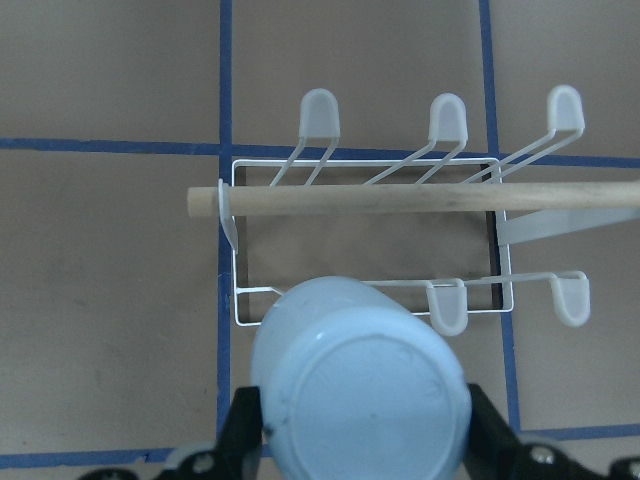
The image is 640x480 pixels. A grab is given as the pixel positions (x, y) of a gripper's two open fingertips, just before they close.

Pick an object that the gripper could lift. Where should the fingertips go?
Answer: [[386, 278], [465, 332]]

